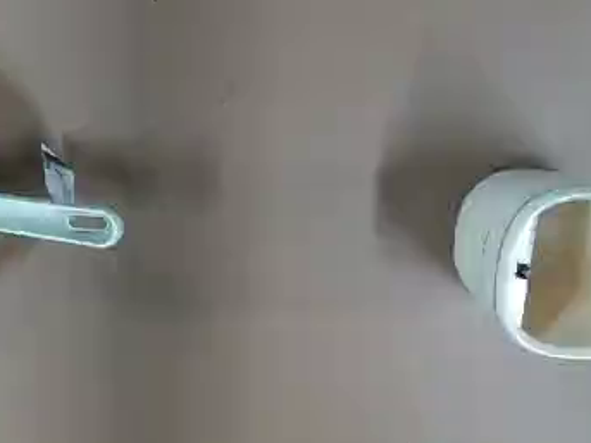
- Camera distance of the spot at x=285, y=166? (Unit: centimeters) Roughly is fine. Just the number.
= 60
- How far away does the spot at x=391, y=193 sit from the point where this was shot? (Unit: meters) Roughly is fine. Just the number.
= 0.61
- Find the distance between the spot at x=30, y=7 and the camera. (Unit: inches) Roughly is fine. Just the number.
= 22
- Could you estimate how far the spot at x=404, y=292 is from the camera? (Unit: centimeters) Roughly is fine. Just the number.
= 63
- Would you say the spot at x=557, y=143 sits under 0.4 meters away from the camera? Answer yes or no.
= No
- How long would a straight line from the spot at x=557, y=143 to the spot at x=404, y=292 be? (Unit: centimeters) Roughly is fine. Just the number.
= 19
